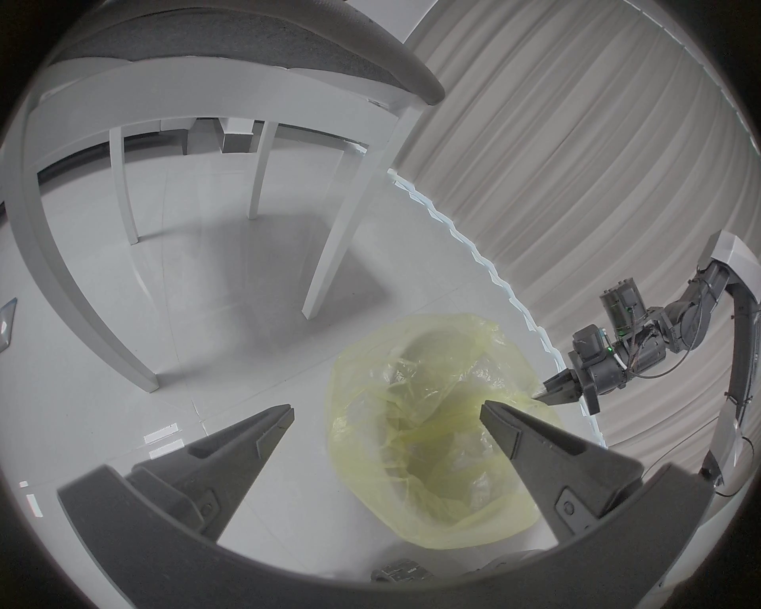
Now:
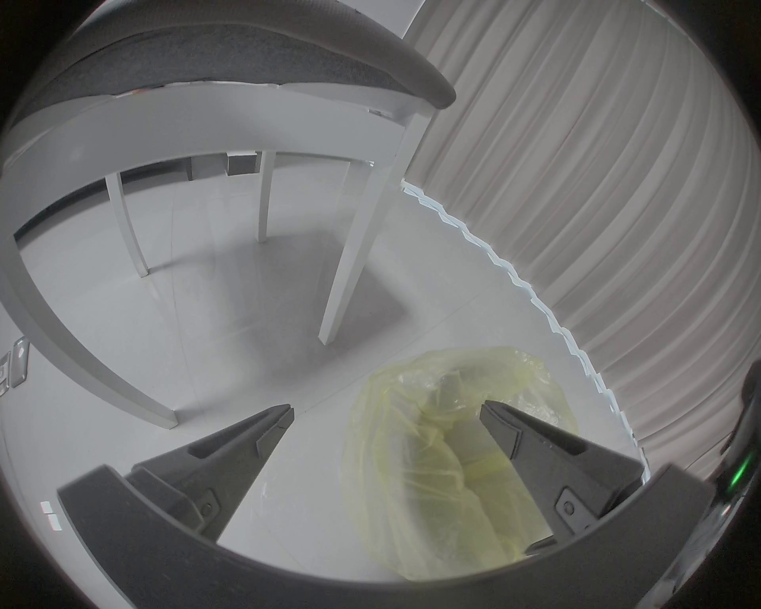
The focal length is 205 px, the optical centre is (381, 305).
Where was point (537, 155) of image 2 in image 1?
[528, 160]
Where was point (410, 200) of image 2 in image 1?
[400, 193]
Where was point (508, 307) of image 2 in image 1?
[486, 302]
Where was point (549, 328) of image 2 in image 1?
[526, 326]
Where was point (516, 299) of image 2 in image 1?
[495, 296]
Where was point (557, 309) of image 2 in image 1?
[534, 309]
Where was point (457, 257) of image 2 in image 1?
[441, 251]
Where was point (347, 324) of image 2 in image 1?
[329, 302]
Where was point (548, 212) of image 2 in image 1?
[533, 215]
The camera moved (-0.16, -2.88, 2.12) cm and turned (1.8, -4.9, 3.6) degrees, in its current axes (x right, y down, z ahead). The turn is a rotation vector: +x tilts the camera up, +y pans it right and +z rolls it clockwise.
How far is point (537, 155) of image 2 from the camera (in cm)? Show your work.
Match in image 1: (528, 160)
Lens distortion: too large to triangulate
Depth: about 82.0 cm
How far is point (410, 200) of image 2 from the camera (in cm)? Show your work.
Match in image 1: (400, 193)
Lens distortion: too large to triangulate
Depth: about 132.3 cm
